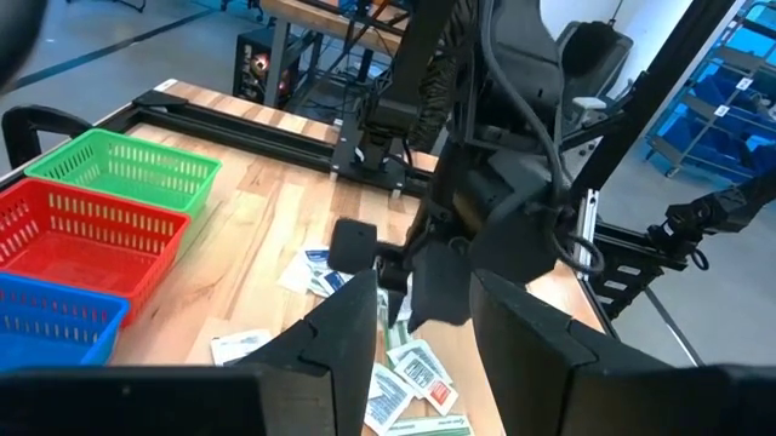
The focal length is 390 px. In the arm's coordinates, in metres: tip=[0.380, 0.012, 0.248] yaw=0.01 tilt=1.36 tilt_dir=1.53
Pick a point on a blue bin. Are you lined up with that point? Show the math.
Blue bin: at (61, 320)
Spot straight below the gripper: below the image
Error right in the image ≈ -0.223 m
Error up in the image ≈ 0.132 m
Image right, in the arm's axes = (cos(yaw), sin(yaw)) = (cos(0.01), sin(0.01)) = (1.000, 0.010)
Image up, in the arm's axes = (-sin(yaw), cos(yaw)) = (-0.010, 1.000)
Move = error right × image right + error up × image up = -0.223 × (1.000, 0.010) + 0.132 × (-0.010, 1.000) = (-0.224, 0.130) m
New position = tip + move = (0.380, 0.012) + (-0.224, 0.130) = (0.156, 0.142) m
Distance to move = √((-0.224)² + 0.130²) = 0.259 m
Lined up (within 0.02 m)? 0.259 ≥ 0.02, so no
